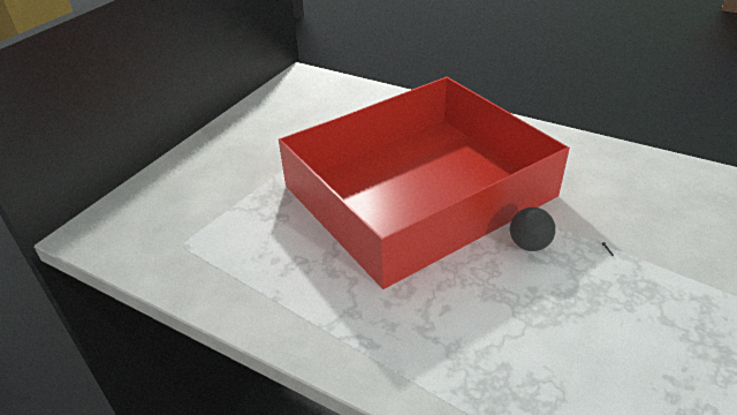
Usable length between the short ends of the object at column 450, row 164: 0.304 m
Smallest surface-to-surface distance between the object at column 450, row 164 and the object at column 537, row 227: 0.019 m
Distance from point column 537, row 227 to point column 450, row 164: 0.223 m
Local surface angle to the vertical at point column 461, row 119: 0 deg
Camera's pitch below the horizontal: 40 deg
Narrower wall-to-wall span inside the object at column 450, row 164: 0.252 m
